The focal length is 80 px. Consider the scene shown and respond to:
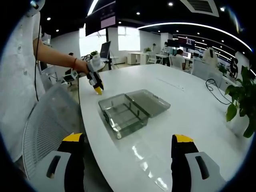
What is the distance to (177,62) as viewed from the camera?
1.777 m

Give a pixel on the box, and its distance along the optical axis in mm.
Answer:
(123, 114), 311 mm

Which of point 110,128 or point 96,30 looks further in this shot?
point 96,30

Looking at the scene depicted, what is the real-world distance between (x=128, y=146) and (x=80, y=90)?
18.26 inches

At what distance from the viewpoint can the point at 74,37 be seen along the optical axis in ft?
9.863

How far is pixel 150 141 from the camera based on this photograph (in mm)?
212

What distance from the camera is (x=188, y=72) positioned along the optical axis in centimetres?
171.6

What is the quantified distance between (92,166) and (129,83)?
1.643ft

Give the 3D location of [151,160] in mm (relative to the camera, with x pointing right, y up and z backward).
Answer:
(57, -155, -162)

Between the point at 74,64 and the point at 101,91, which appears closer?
the point at 74,64

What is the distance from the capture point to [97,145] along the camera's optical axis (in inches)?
8.01

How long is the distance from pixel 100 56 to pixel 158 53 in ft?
13.633

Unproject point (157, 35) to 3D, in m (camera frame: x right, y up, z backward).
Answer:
(2.321, 4.890, -5.055)

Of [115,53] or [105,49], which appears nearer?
[105,49]

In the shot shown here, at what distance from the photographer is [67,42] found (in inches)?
116.57

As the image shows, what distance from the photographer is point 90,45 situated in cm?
367.5

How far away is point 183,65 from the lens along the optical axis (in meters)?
1.719

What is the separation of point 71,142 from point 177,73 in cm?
98.7
